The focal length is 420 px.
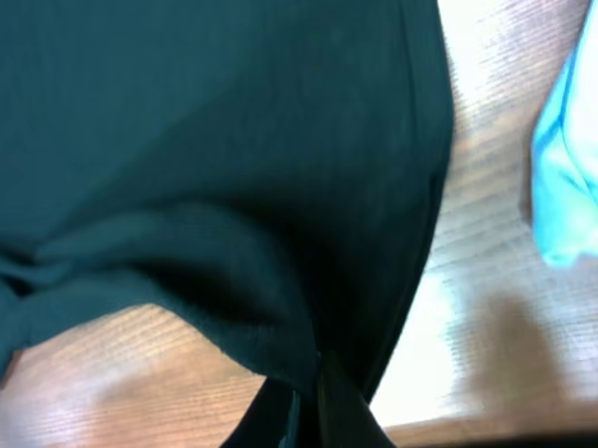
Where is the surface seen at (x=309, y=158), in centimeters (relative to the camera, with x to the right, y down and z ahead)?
(0.7, -3.7, 23.7)

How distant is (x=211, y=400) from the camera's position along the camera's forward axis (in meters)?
0.35

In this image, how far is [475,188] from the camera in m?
0.23

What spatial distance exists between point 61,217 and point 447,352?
0.31 meters

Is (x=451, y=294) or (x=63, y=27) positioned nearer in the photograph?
(x=451, y=294)

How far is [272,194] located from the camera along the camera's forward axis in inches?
10.08

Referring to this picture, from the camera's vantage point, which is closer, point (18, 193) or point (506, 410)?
point (506, 410)

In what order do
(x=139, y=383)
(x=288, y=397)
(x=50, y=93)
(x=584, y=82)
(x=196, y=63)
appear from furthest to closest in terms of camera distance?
(x=139, y=383)
(x=50, y=93)
(x=196, y=63)
(x=584, y=82)
(x=288, y=397)

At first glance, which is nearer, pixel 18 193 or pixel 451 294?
pixel 451 294

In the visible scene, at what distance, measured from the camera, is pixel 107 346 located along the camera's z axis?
0.37 meters

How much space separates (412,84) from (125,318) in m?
0.29

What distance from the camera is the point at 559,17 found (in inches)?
7.72

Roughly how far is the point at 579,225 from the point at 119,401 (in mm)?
398

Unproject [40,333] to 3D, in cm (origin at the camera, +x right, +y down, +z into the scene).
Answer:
(-23.6, 10.0, 38.2)

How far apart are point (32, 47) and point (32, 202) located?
4.68 inches

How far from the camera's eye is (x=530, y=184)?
0.22 meters

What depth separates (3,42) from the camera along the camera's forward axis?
0.30m

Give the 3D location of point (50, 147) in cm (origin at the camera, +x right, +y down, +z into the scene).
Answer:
(-18.8, -5.8, 31.7)

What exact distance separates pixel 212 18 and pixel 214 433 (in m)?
0.33

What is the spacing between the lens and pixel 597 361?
24.2 centimetres

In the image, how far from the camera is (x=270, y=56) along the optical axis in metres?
0.23

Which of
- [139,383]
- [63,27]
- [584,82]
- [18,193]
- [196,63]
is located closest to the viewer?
[584,82]

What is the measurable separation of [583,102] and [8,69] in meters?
0.37
